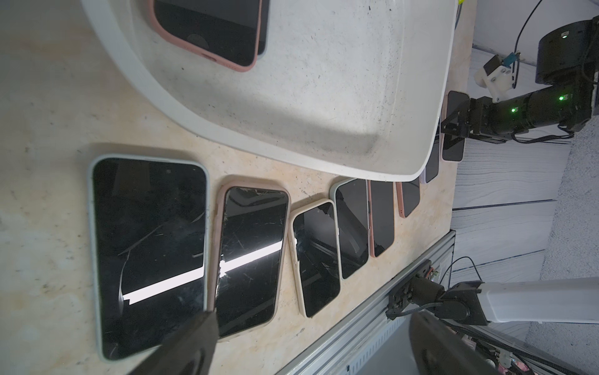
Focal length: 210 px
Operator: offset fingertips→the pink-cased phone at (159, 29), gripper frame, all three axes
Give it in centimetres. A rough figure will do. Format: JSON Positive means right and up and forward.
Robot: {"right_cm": -10, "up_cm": 12, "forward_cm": 11}
